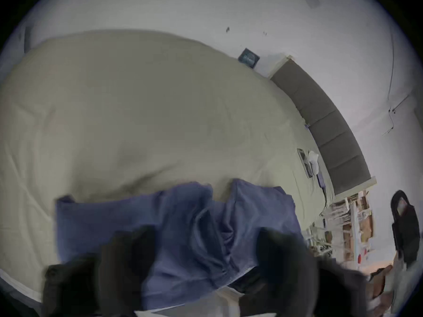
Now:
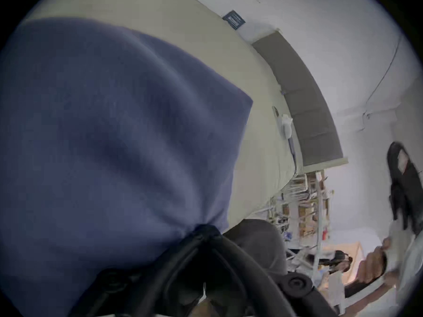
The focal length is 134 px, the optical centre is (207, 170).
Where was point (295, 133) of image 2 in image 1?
[323, 164]
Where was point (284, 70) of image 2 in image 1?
[305, 100]
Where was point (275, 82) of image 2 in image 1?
[299, 117]
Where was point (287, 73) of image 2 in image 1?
[308, 103]
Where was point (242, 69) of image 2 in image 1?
[264, 133]
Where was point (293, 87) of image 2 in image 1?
[316, 117]
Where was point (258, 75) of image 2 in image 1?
[280, 125]
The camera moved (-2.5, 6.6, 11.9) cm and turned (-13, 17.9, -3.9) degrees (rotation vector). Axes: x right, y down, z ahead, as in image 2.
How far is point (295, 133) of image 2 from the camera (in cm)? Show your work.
Same point in image 1: (323, 164)
Lens distortion: too large to triangulate
Estimated depth ≈ 67.8 cm
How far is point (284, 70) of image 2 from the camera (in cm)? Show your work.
Same point in image 1: (305, 100)
Lens distortion: too large to triangulate
Estimated depth ≈ 65.8 cm
